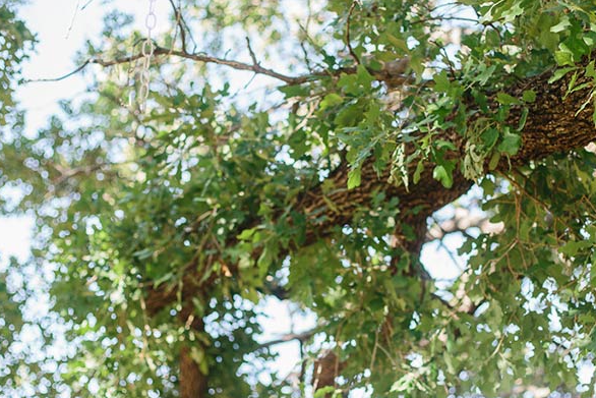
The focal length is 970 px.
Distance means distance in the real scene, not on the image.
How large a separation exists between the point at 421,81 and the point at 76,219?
2496 mm

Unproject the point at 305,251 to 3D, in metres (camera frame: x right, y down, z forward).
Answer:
(0.03, 0.17, 3.12)

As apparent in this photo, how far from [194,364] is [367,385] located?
0.88 meters

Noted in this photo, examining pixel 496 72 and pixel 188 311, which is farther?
pixel 188 311

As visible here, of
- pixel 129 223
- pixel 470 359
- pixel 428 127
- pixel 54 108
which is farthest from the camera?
pixel 54 108

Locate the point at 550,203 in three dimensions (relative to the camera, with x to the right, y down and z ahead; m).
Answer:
(0.74, 0.01, 2.80)

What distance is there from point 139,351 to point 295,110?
42.8 inches

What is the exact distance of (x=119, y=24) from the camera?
4.63 metres

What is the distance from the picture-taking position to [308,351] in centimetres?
313

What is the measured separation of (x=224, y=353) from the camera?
3.80 meters

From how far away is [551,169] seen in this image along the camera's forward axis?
278 centimetres

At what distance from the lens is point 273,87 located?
3.40 metres

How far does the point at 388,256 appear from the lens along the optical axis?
3.28 m

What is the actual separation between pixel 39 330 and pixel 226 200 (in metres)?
1.09

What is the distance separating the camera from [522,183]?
283 centimetres

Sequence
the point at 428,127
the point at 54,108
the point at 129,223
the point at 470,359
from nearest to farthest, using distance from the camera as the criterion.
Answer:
the point at 428,127, the point at 470,359, the point at 129,223, the point at 54,108

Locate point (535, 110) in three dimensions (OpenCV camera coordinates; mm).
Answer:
(573, -214, 2309)

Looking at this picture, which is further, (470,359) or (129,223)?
(129,223)

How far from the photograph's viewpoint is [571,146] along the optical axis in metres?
2.44

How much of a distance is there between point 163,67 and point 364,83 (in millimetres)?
2695

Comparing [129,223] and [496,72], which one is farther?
[129,223]

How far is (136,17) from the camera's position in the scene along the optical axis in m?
4.71

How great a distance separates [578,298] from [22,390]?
2.15 meters
